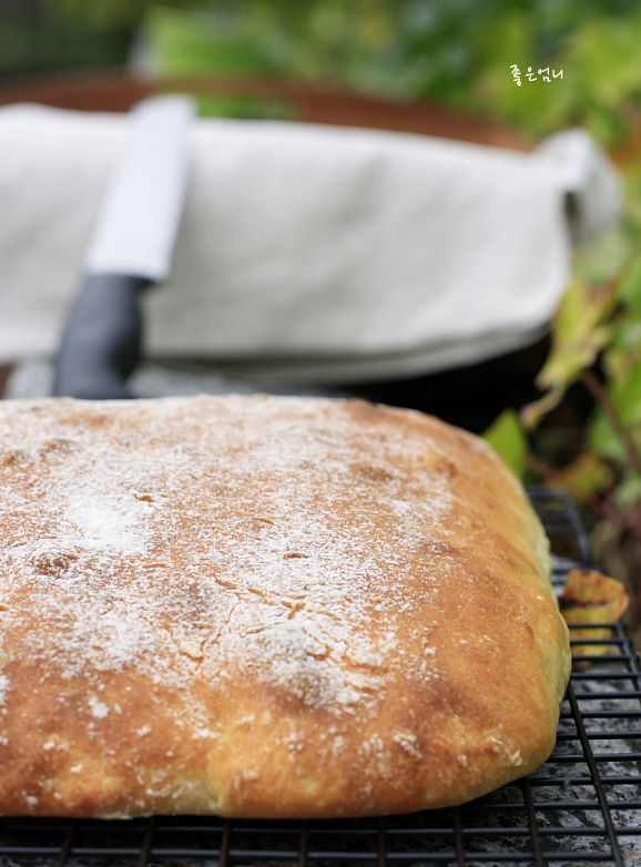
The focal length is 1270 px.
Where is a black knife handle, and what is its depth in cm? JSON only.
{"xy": [101, 338], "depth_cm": 68.7}
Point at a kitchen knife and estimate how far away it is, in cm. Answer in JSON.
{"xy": [126, 252], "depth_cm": 76.5}
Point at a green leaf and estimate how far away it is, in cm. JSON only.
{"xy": [508, 440], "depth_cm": 76.5}
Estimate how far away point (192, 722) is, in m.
0.492
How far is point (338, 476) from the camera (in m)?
0.570
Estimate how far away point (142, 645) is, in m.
0.501
